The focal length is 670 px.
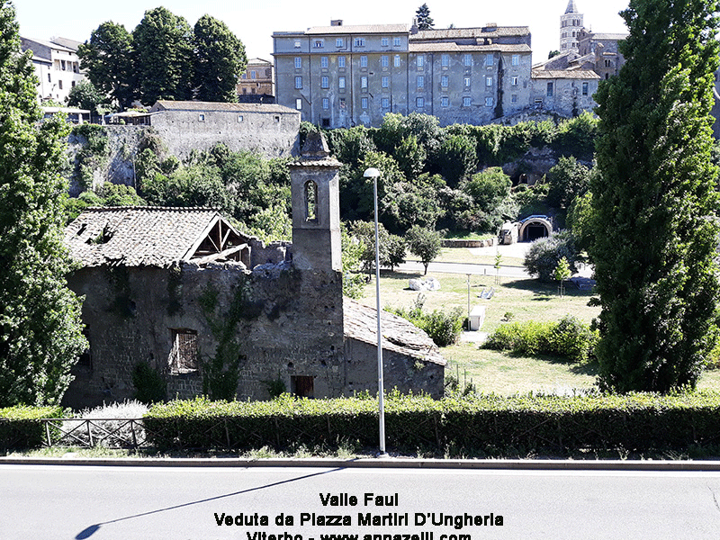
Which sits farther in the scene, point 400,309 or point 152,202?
point 152,202

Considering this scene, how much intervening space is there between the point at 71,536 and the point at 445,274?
45320mm

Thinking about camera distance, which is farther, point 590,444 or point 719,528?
point 590,444

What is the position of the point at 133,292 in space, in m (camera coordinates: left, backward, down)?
(7.17, -21.32, 0.70)

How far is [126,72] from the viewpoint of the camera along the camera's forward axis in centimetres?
7181

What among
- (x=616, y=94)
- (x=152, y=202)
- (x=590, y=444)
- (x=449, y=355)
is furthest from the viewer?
(x=152, y=202)

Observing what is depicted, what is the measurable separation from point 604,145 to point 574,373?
574 inches

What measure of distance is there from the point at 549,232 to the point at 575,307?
26.3 metres

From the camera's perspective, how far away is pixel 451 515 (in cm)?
1189

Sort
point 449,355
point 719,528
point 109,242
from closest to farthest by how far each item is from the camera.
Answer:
point 719,528 < point 109,242 < point 449,355

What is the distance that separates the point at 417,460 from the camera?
14.3m

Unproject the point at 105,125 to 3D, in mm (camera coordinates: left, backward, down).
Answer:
(21998, -57806, -12499)

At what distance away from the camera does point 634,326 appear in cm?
1762

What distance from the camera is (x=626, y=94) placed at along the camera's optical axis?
701 inches

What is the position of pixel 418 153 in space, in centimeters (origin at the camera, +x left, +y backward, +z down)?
(-646, -7467, -1298)

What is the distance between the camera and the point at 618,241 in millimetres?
17866

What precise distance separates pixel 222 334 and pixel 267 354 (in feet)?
5.00

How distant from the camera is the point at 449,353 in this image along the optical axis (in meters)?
33.2

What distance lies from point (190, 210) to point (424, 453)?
1353 cm

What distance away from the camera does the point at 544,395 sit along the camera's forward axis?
17.0 meters

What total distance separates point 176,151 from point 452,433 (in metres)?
54.4

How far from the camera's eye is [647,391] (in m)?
17.0

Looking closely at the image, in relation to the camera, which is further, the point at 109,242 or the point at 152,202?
the point at 152,202
